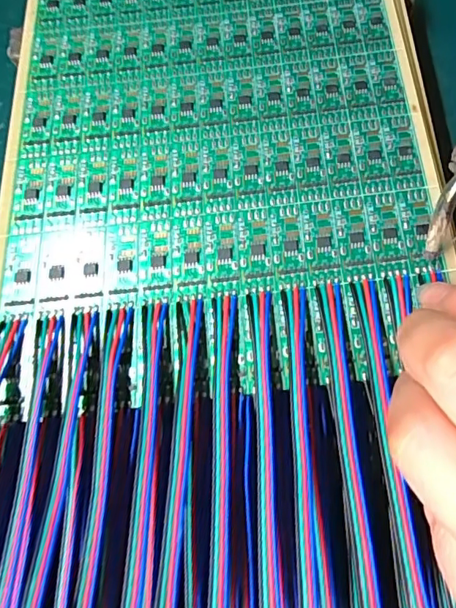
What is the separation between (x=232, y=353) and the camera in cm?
17.3

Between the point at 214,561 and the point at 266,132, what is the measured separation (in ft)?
0.468

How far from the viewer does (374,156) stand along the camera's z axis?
0.581 feet

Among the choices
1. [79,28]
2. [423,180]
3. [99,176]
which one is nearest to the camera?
[423,180]

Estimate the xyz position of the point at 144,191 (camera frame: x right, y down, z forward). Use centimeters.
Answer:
(-3.1, -4.4, 19.0)

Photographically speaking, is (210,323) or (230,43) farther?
(230,43)

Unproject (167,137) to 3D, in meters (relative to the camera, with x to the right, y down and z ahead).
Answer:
(-0.024, -0.067, 0.194)

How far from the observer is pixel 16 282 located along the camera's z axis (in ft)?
0.621

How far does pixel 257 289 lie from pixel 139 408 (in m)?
0.053

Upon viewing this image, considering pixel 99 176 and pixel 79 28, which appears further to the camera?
pixel 79 28

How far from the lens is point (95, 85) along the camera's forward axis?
8.12 inches

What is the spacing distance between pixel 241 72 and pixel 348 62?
0.147ft

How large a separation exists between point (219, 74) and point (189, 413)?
0.436 ft

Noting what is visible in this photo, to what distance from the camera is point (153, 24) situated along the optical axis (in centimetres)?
21.0

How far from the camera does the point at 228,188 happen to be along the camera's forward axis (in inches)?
7.29

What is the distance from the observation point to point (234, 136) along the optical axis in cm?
19.0

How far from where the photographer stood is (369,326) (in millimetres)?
166

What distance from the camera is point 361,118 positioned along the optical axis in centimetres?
18.2

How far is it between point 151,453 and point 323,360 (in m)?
0.060

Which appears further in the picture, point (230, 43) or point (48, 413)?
point (230, 43)

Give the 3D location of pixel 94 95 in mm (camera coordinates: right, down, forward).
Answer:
(-56, -88, 205)

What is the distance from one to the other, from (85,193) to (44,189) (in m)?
0.017

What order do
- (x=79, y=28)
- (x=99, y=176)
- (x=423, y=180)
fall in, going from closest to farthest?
(x=423, y=180)
(x=99, y=176)
(x=79, y=28)
